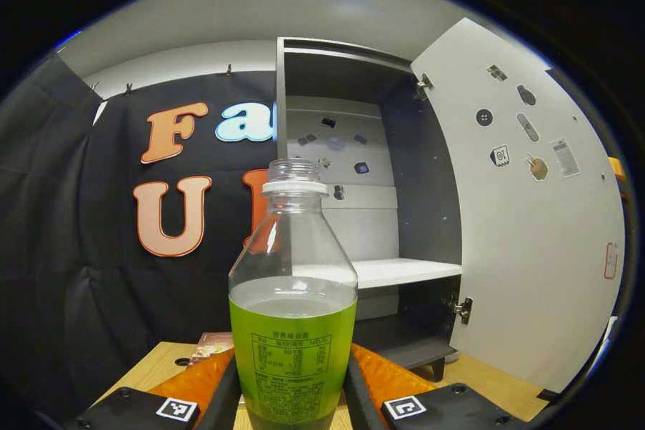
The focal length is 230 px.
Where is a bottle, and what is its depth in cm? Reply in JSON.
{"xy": [293, 278], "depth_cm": 9.1}
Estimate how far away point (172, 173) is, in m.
0.744
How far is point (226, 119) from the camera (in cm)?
77.9
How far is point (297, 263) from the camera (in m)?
0.093
